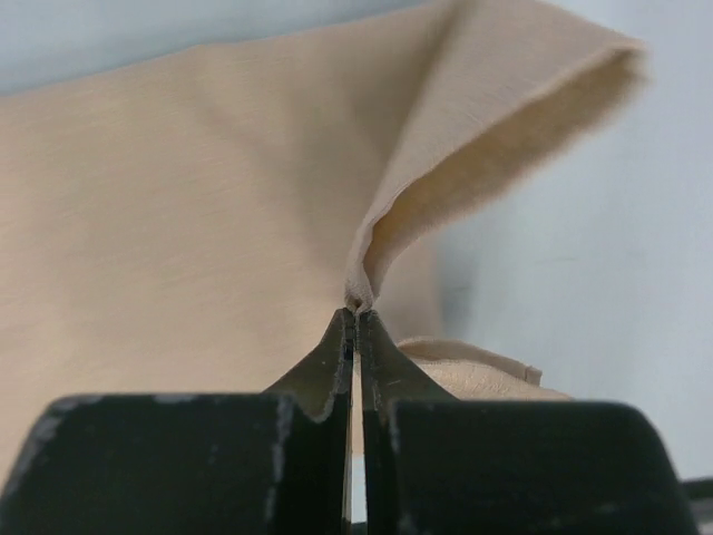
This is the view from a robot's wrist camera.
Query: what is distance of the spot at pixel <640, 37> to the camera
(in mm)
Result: 222 mm.
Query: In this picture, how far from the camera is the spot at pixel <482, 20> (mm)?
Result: 196 mm.
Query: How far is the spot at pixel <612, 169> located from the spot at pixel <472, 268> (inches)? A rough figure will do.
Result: 4 in.
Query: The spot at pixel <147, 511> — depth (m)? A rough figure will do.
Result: 0.03 m.
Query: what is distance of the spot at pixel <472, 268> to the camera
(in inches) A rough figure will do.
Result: 10 in.
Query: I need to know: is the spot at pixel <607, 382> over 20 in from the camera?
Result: No.
